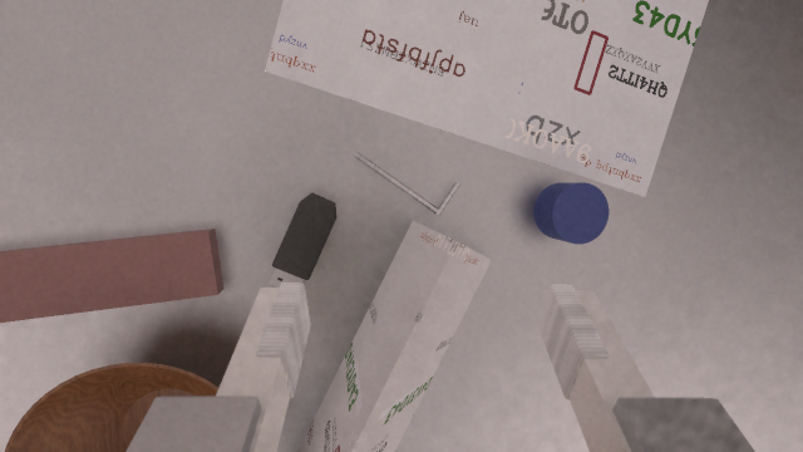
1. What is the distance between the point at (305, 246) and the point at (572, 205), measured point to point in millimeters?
130
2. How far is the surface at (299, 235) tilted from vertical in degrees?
90
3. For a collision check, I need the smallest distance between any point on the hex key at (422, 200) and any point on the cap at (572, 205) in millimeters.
43
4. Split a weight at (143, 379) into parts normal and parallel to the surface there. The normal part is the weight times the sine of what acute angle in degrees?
41
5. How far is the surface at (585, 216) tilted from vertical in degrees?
90
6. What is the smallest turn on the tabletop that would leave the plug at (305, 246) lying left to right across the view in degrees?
65
